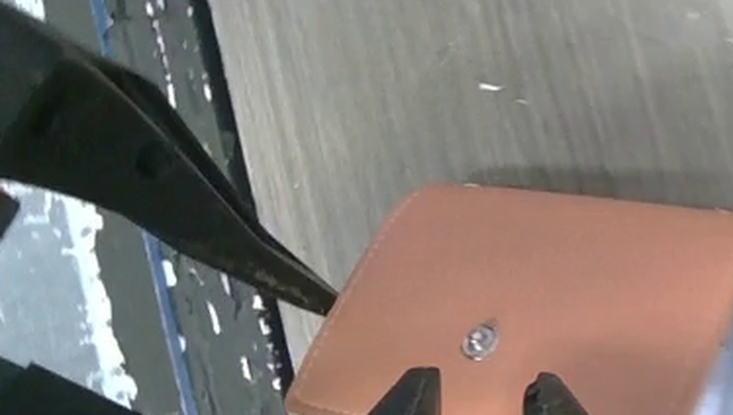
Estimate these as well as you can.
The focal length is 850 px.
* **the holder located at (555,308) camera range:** 178 millimetres
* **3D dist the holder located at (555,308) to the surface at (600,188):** 49 millimetres
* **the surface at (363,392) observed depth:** 190 millimetres
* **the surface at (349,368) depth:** 197 millimetres
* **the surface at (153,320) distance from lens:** 372 millimetres
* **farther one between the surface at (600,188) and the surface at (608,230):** the surface at (600,188)
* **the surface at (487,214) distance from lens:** 208 millimetres
